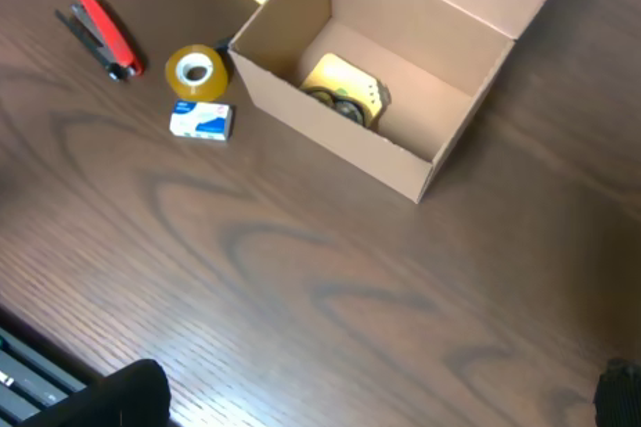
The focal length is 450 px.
To grasp the box at pixel (350,128), the jaws have to slide left.
The box at pixel (350,128) lies ahead of the gripper tips, along the gripper axis, by 28.9 cm.
